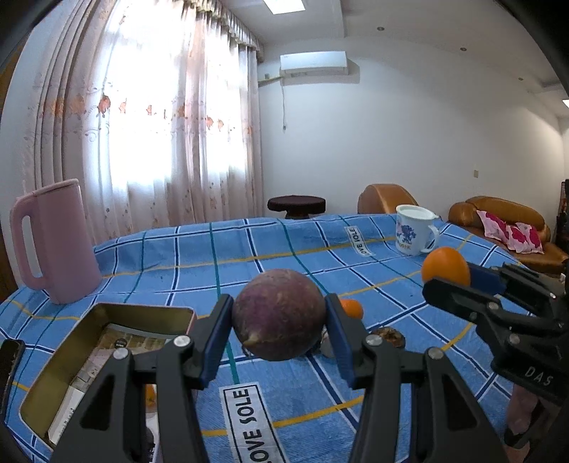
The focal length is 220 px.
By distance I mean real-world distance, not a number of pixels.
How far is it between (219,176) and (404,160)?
2.067 meters

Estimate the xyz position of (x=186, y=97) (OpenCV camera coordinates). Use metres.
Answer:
(-0.619, -0.981, 1.124)

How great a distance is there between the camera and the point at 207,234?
0.436 metres

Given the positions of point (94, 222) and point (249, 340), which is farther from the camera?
point (94, 222)

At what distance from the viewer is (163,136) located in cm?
113.0

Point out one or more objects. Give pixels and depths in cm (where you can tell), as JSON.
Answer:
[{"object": "dark stool", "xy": [296, 204], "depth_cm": 207.4}, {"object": "dark phone", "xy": [8, 359]}, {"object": "white mug", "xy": [412, 229], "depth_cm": 40.7}, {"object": "round purple fruit", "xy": [279, 313], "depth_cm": 9.1}, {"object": "open tin box", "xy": [49, 370]}, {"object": "pink jug", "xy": [53, 242]}]

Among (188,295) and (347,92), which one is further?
(347,92)

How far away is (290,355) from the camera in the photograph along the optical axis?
0.312 feet

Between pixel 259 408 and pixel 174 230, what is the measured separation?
1.312 ft

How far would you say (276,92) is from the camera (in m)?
2.234

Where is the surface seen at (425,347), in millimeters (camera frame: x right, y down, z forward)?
(166, 117, 183)

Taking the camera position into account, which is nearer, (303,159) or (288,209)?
(288,209)

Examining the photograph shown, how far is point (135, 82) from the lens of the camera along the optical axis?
77.2cm

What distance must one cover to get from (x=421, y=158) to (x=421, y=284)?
253.0cm

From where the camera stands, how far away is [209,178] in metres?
1.655

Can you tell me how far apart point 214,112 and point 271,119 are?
101.8 cm

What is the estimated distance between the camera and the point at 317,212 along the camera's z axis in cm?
214.5

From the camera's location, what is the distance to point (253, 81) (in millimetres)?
2006
